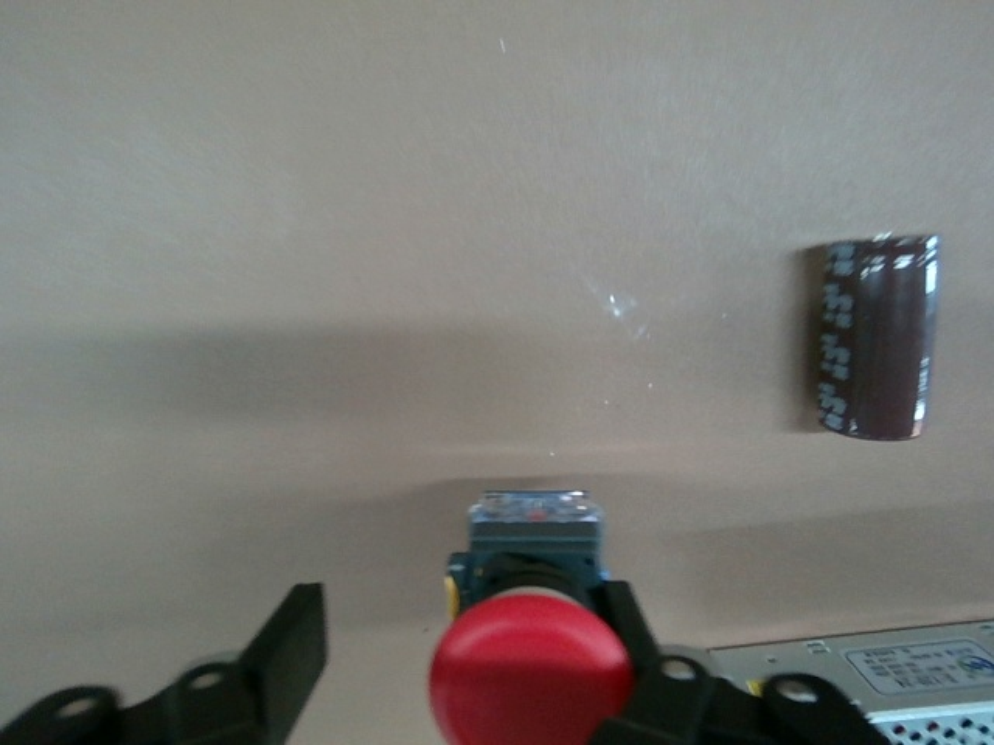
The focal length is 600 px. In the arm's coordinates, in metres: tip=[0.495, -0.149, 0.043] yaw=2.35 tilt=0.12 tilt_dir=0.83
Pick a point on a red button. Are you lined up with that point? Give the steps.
Red button: pixel (530, 671)
Going straight down, the gripper lands at: (464, 606)
Gap right in the image ≈ 0.016 m
Gap up in the image ≈ 0.011 m, after correcting for the viewing angle (in raw pixels, the point is below the landing spot)
Image right, in the arm's axes = (cos(yaw), sin(yaw)) = (cos(2.35), sin(2.35)) = (-0.703, 0.711)
Image up, in the arm's axes = (-sin(yaw), cos(yaw)) = (-0.711, -0.703)
Move = gap right × image right + gap up × image up = 0.016 × (-0.703, 0.711) + 0.011 × (-0.711, -0.703) = (-0.019, 0.004) m
Target = tip + move = (0.495, -0.149) + (-0.019, 0.004) = (0.476, -0.145) m
Length of the move = √((-0.019)² + 0.004²) = 0.019 m
Lined up (within 0.02 m)? 0.019 < 0.02, so yes
